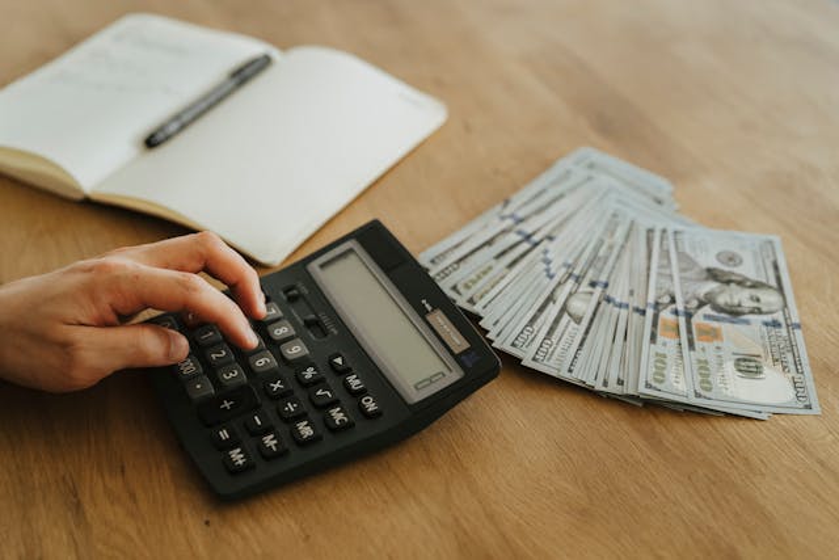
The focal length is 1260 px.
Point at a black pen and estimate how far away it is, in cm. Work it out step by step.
Location: (207, 100)
Edges: (146, 146), (269, 55)
Apparent size = sqrt((269 - 146)^2 + (146 - 55)^2) = 153 px
Physical size: about 9.2 cm
Depth = focal length * physical size / apparent size = 1260 * 9.2 / 153 = 75.8 cm
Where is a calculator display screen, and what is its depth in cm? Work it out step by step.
Location: (384, 323)
Edges: (328, 253), (438, 390)
Apparent size = sqrt((438 - 328)^2 + (390 - 253)^2) = 176 px
Physical size: about 8.6 cm
Depth = focal length * physical size / apparent size = 1260 * 8.6 / 176 = 61.6 cm
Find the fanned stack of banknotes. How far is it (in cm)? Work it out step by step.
Location: (632, 294)
Edges: (459, 231), (809, 369)
Apparent size = sqrt((809 - 459)^2 + (369 - 231)^2) = 376 px
Physical size: about 19.8 cm
Depth = focal length * physical size / apparent size = 1260 * 19.8 / 376 = 66.4 cm
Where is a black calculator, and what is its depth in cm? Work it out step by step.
Location: (324, 367)
Edges: (180, 436), (455, 307)
Apparent size = sqrt((455 - 180)^2 + (436 - 307)^2) = 304 px
Physical size: about 14.4 cm
Depth = focal length * physical size / apparent size = 1260 * 14.4 / 304 = 59.7 cm
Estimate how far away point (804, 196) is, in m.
0.728
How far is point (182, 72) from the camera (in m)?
0.784
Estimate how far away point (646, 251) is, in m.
0.686
